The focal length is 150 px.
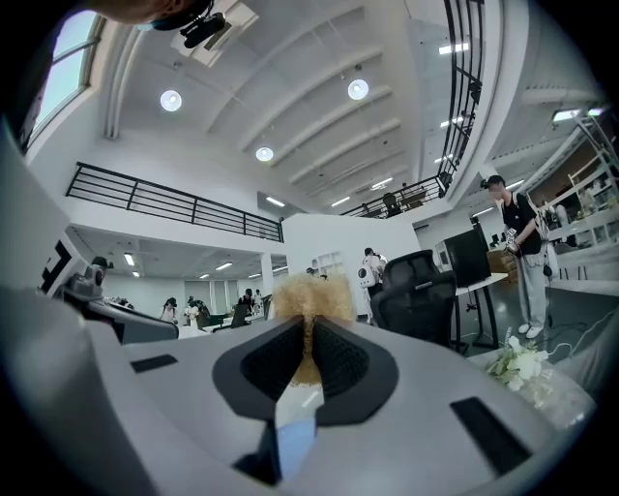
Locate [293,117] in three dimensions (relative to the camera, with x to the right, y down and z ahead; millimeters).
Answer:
(-505, -4048, 3836)

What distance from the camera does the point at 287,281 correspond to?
0.388ft

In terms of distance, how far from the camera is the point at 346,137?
4681mm

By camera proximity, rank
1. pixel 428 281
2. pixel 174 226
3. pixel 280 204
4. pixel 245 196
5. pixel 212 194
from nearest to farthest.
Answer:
pixel 428 281, pixel 174 226, pixel 212 194, pixel 245 196, pixel 280 204

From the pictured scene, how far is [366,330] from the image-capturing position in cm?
6.9

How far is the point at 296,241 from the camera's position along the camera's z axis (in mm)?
4653

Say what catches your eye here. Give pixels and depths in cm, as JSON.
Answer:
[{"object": "sponge", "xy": [312, 294], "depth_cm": 10.4}]

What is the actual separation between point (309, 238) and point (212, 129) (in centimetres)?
484.8

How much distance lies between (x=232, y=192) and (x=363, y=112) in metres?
5.153

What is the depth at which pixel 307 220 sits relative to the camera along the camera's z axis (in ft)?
15.085

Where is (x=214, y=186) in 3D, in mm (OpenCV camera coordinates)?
(-2734, -1618, 3598)

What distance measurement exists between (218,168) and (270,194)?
6.865 ft

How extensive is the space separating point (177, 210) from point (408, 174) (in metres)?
8.619

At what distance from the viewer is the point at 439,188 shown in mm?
3809

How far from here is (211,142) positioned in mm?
3637

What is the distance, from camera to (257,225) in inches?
177.45

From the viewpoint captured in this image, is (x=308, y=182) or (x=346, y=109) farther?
(x=308, y=182)

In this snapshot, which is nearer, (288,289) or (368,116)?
(288,289)
